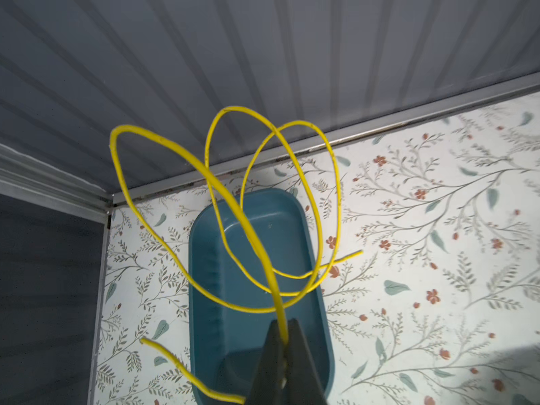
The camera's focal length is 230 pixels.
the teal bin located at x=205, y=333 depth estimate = 297 mm.
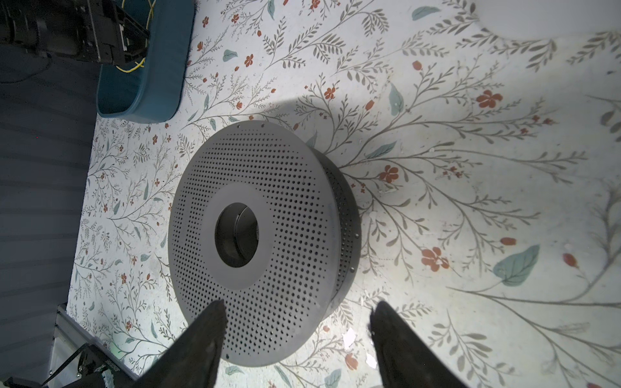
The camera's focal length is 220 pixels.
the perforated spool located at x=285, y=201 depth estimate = 174 mm.
